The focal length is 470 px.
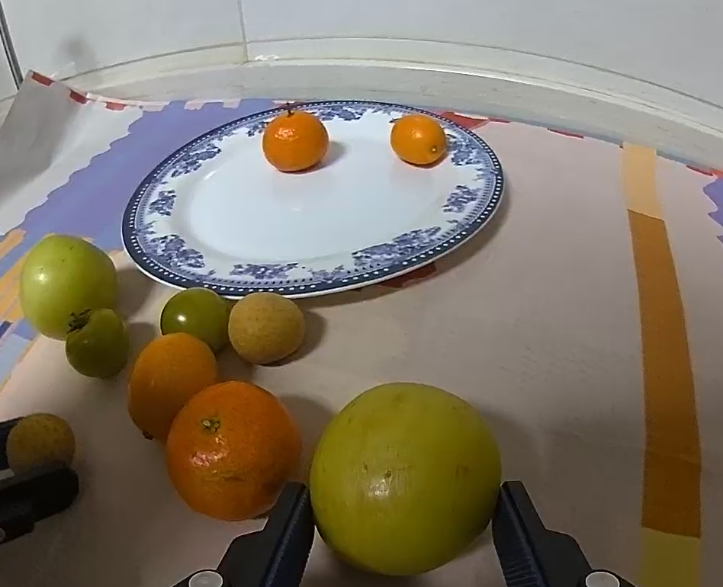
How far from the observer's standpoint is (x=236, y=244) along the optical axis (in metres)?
0.239

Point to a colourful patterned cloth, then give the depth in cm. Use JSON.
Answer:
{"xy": [664, 330], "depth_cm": 17.9}

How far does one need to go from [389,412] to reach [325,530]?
0.035m

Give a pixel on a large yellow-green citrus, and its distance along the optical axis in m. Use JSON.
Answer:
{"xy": [406, 479], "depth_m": 0.098}

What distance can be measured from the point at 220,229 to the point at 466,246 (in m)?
0.132

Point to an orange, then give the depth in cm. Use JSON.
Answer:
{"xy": [231, 450], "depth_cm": 11.8}

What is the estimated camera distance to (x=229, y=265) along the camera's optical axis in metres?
0.214

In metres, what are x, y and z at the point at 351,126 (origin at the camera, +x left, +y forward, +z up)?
(0.009, 0.327, 0.121)

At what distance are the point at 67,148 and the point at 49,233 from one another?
185 millimetres

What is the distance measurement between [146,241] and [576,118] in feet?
0.956

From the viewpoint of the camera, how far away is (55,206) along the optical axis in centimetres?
31.7

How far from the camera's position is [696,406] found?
14.9cm

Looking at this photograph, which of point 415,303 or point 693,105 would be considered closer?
point 415,303

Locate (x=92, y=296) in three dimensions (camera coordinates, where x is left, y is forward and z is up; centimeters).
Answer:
(11.9, 18.4, 0.3)

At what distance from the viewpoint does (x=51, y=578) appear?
0.117 m

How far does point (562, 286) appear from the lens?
20.2 cm

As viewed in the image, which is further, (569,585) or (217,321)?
(217,321)

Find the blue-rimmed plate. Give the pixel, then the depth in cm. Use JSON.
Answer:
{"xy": [184, 258], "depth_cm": 22.0}

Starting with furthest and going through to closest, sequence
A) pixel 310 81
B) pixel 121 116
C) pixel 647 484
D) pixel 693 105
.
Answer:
pixel 121 116 → pixel 310 81 → pixel 693 105 → pixel 647 484

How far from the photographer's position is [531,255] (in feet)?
0.716

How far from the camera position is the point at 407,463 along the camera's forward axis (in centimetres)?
9.9
